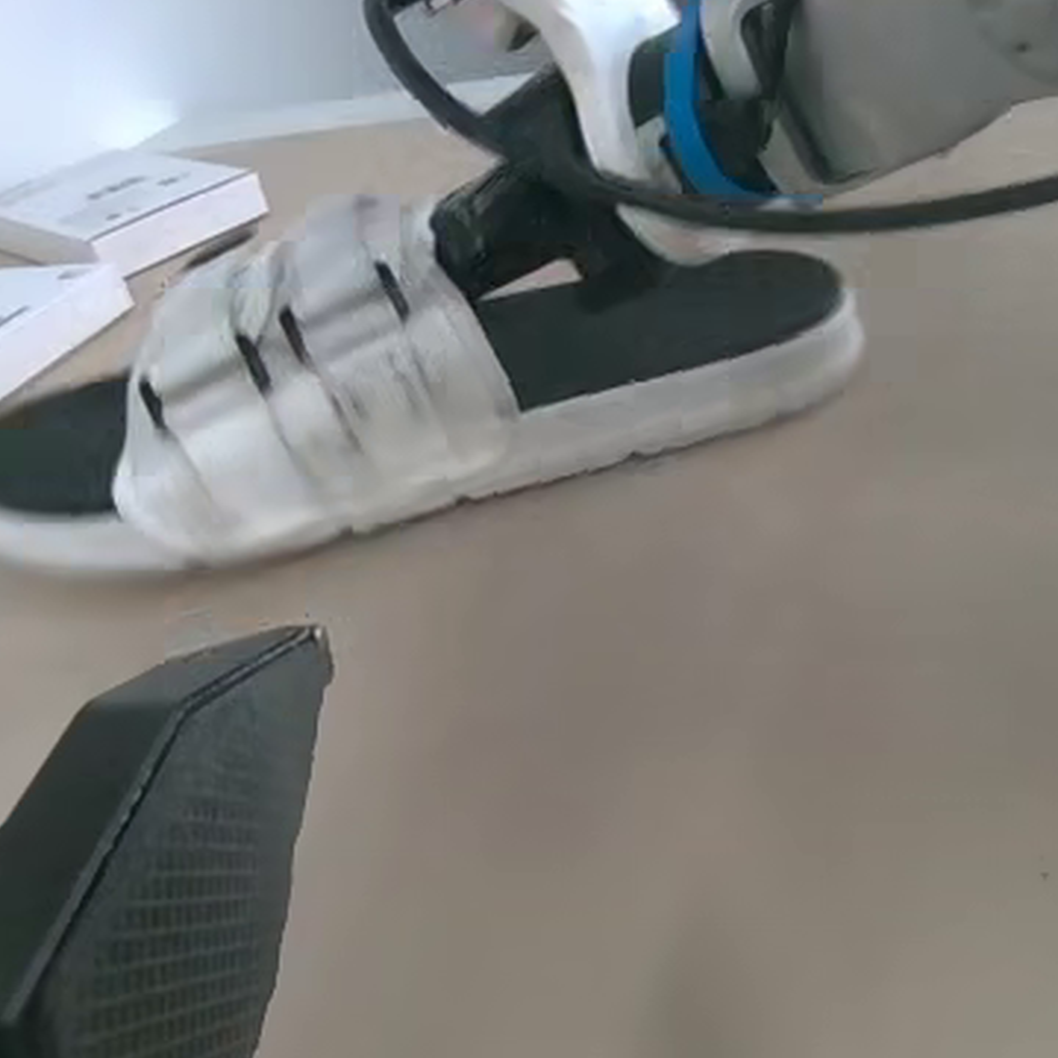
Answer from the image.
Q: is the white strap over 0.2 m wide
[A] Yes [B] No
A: B
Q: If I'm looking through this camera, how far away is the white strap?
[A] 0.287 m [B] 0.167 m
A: A
